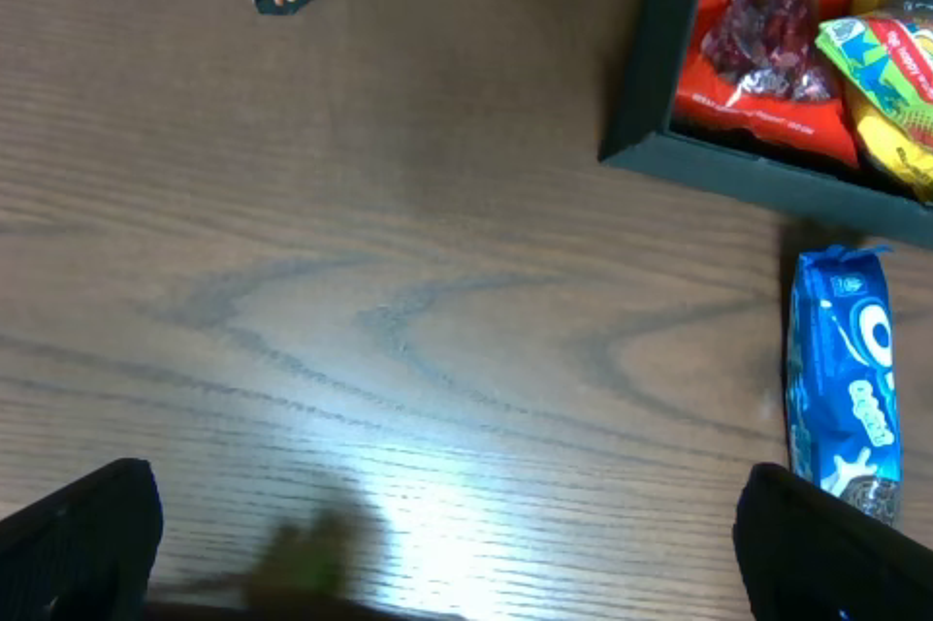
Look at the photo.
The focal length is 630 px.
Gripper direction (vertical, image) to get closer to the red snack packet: up.
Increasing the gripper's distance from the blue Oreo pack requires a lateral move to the left.
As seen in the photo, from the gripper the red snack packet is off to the right.
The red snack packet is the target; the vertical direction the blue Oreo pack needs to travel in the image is up.
